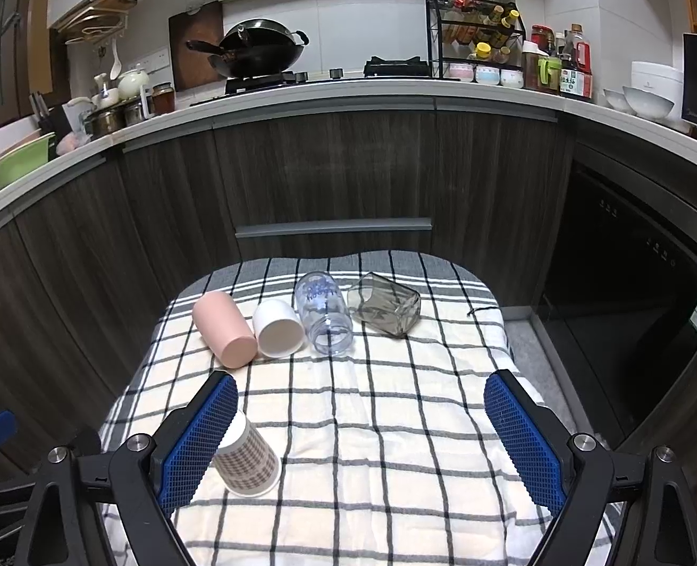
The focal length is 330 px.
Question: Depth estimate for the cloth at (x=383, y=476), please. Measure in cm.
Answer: About 29.4 cm

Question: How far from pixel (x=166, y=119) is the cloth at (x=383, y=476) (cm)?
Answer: About 94.8 cm

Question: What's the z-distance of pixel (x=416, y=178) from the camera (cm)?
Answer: About 82.9 cm

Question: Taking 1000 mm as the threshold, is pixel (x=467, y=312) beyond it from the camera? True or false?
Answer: False

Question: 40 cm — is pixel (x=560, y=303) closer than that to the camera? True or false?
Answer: False

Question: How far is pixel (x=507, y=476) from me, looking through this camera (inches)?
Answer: About 10.6 in

